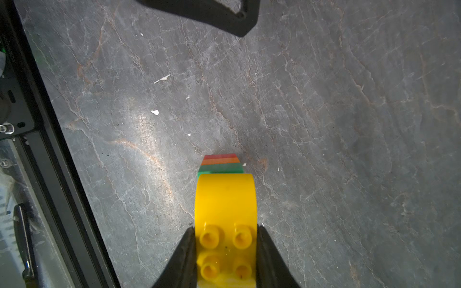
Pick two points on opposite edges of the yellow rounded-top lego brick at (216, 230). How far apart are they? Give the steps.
True size ≈ 3.1 cm
Edge pixels: (195, 230), (256, 230)
Apparent size = 256 - 195 = 61 px
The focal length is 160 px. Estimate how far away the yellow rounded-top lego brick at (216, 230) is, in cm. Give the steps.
Depth = focal length * true size / apparent size = 160 * 3.1 / 61 = 8.1 cm
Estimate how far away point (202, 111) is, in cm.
23.2
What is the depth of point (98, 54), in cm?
21.8
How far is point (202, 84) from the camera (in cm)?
22.8
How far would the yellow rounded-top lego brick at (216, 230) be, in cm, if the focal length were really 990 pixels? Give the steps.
Depth = focal length * true size / apparent size = 990 * 3.1 / 61 = 50.3 cm
